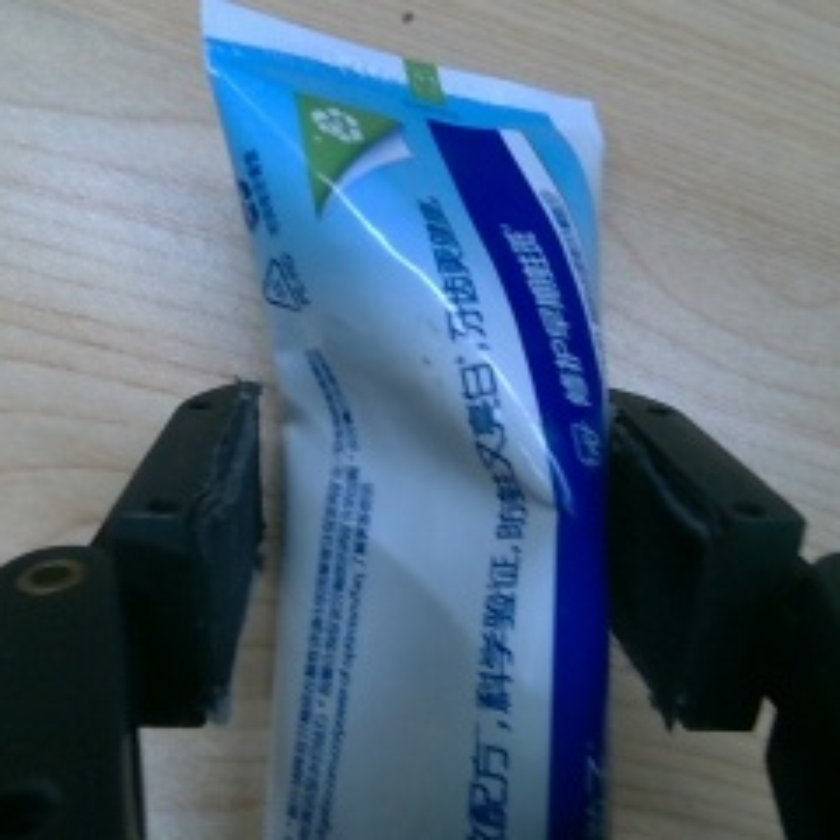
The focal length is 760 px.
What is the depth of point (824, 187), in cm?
12.3
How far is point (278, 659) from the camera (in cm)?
8.1
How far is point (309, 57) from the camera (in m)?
0.091
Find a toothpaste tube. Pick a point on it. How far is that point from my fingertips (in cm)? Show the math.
Where the fingertips would meet: at (418, 478), depth ≈ 11.2 cm
Toothpaste tube: at (414, 166), depth ≈ 8.5 cm
Forward = object depth - fingertip depth = 8.5 - 11.2 = -2.7 cm
Right of the fingertips ≈ -0.3 cm
Down from the fingertips ≈ -3.7 cm
Distance = sqrt(forward^2 + right^2 + down^2) = sqrt((-2.7)^2 + (-0.3)^2 + (-3.7)^2) = 4.6 cm
